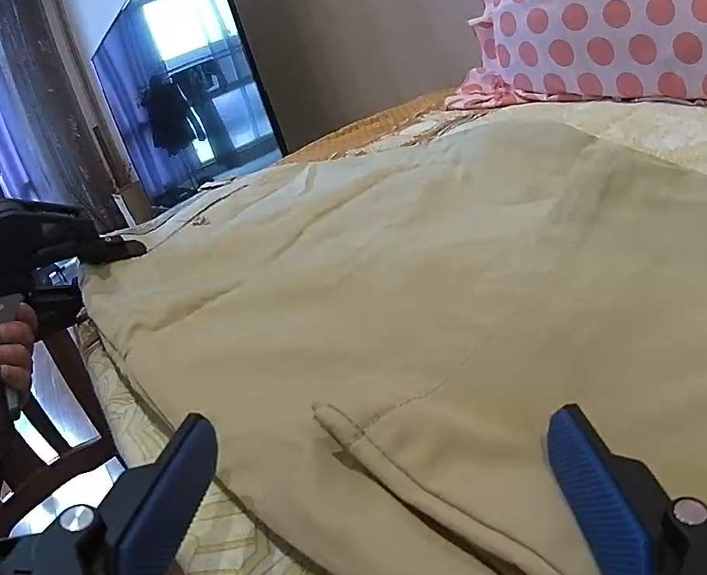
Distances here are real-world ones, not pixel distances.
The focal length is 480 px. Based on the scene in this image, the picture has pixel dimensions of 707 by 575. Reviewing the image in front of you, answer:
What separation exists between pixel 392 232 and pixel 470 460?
0.489 ft

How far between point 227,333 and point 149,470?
11.7 cm

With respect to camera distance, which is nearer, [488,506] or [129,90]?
[488,506]

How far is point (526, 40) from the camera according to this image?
427 millimetres

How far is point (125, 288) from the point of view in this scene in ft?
0.936

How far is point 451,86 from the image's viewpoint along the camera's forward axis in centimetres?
70.7

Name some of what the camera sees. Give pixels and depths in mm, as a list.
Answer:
- pants [580,292]: 158 mm

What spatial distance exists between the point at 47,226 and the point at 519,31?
46.7 cm

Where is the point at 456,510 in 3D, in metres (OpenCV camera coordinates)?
(0.023, 0.051, 0.099)

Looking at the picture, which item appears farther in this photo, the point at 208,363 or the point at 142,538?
the point at 208,363

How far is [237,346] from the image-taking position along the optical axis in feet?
0.626

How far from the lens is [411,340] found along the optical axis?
16.6cm

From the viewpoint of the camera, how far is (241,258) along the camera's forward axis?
0.275 m

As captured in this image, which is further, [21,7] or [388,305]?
[21,7]

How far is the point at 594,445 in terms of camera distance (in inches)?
3.51

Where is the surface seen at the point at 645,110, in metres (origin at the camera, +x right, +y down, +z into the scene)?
(0.245, -0.152, 0.330)

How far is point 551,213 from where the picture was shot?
0.210m

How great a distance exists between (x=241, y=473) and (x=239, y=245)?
18.5cm
